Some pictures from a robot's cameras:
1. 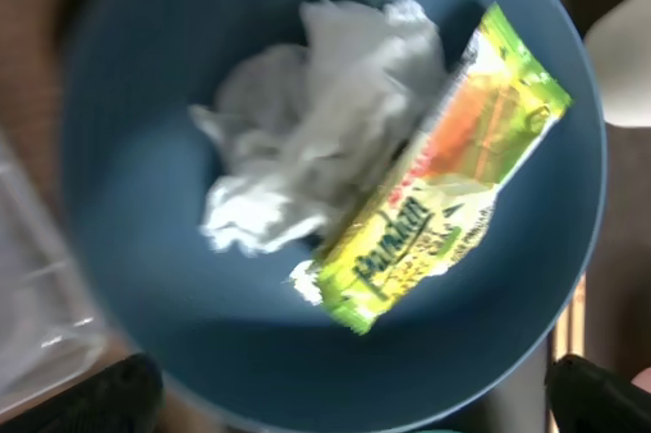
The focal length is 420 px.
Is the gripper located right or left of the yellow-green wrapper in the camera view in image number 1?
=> Left
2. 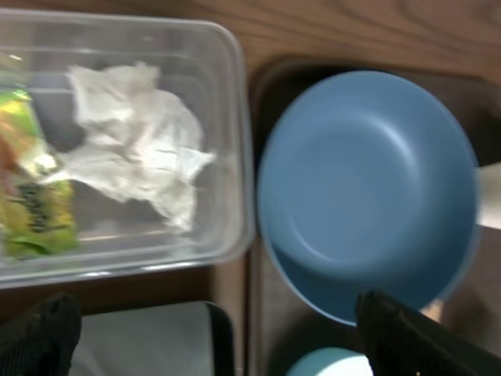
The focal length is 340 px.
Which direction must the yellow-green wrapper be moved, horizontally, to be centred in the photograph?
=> Right
